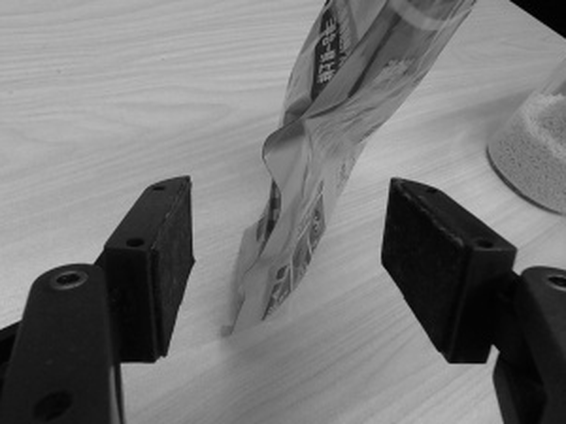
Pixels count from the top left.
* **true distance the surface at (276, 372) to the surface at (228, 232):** 2.6 inches
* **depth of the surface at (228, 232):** 7.6 inches
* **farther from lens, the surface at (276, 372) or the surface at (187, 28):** The surface at (187, 28)
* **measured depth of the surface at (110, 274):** 2.9 inches
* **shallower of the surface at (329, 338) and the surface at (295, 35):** The surface at (329, 338)
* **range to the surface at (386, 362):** 6.9 inches
